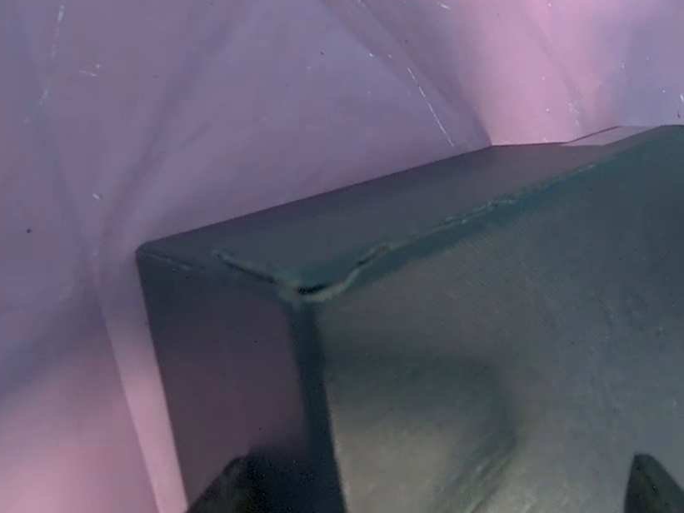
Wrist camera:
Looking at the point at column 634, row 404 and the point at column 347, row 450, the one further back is the point at column 634, row 404.
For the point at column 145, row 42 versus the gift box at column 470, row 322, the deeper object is the point at column 145, row 42.
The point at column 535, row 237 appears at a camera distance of 11 cm.
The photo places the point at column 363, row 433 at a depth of 9 cm.
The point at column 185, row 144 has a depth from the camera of 14 cm.
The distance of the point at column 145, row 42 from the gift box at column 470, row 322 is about 10 cm.
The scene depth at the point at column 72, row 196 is 13 cm.
